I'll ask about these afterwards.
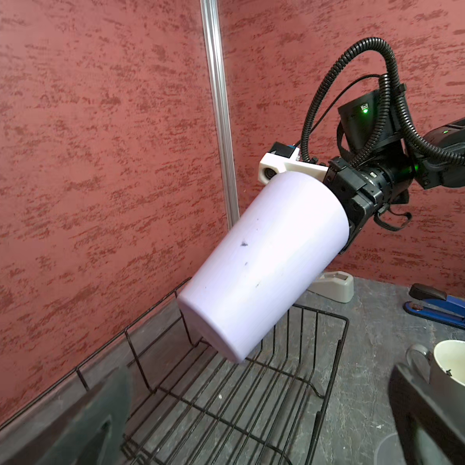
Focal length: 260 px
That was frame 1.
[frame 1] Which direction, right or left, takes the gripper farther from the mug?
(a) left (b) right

(a)

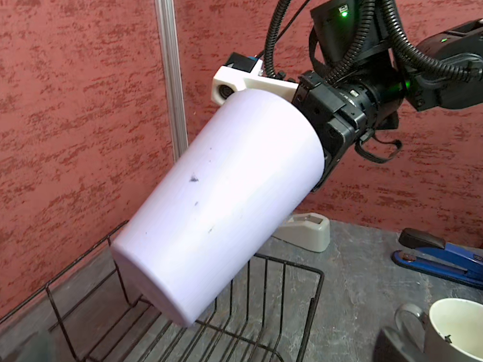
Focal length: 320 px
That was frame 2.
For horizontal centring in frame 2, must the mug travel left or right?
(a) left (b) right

(a)

